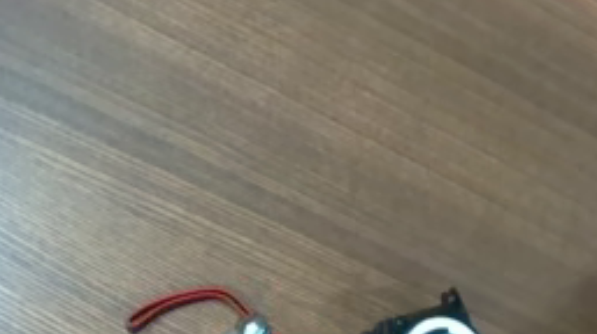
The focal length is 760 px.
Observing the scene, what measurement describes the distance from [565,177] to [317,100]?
0.156m

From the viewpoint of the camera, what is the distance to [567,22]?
0.493 metres

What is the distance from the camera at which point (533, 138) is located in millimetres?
453

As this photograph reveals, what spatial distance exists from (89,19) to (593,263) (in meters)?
0.311

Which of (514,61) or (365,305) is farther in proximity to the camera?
(514,61)

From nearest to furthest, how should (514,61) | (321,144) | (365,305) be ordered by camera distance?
(365,305)
(321,144)
(514,61)

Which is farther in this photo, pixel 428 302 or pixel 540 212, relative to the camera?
pixel 540 212

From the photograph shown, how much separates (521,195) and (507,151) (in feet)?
0.090

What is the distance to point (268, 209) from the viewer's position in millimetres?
392

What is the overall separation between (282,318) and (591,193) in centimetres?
20.6

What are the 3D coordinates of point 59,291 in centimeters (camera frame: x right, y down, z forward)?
(-11.3, 5.9, 34.8)

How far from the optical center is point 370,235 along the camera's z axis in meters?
0.402

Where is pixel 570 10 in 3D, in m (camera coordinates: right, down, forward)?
(0.173, -0.098, 0.497)

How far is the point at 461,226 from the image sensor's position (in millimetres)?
419

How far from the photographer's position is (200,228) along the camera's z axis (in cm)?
37.8

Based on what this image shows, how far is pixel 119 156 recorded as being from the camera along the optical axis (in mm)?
381

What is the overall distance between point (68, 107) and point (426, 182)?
7.67 inches

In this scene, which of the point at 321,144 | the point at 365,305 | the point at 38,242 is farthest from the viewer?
the point at 321,144

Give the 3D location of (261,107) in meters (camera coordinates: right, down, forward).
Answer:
(-0.020, -0.031, 0.413)

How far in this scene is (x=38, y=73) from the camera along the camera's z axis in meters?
0.386

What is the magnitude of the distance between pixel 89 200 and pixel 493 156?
0.747 feet

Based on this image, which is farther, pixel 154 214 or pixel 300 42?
pixel 300 42

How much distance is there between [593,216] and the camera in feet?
1.458
